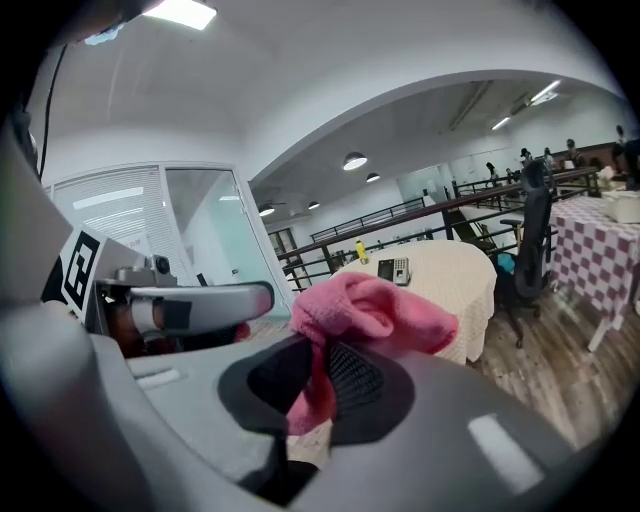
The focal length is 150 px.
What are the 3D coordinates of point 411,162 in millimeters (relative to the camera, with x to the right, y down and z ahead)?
(3887, -3878, 5388)

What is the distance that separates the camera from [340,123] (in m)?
1.460

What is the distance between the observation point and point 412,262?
0.869 meters

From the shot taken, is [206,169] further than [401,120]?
No

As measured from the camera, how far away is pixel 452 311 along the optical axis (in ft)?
1.297

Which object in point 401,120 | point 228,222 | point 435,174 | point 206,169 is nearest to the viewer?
point 206,169

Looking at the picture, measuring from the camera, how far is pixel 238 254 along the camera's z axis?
7.519 ft

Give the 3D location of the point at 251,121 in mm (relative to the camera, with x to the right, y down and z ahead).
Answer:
(-1105, -2067, 1811)

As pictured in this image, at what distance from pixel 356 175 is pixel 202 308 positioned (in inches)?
287.71

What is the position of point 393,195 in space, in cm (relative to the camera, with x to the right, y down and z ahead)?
(338.9, -267.1, 646.7)

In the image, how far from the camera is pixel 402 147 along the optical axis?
522.5cm

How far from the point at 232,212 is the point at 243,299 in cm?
245.7

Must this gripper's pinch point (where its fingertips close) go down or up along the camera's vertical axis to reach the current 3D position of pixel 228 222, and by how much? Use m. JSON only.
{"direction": "up", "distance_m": 0.530}

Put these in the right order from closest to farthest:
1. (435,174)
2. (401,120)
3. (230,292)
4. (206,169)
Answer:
(230,292)
(206,169)
(401,120)
(435,174)

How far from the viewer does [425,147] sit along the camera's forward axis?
4911 mm

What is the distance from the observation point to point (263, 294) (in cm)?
12.1

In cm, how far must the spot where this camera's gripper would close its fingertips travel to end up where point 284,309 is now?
236.3

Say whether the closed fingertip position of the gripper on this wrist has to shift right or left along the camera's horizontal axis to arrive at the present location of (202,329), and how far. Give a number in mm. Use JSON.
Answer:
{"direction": "left", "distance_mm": 81}

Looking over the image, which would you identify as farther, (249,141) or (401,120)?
(401,120)

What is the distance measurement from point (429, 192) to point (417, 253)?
7216 millimetres

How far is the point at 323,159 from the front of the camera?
5121 millimetres

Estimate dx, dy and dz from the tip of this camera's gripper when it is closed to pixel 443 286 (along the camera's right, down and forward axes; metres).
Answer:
(0.524, 0.093, 0.423)

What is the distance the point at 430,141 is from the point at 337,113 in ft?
21.163

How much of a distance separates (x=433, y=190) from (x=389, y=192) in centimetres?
215.5

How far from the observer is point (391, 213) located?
6.671 metres

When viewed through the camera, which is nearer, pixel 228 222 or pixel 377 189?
pixel 228 222

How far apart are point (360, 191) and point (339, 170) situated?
154.3cm
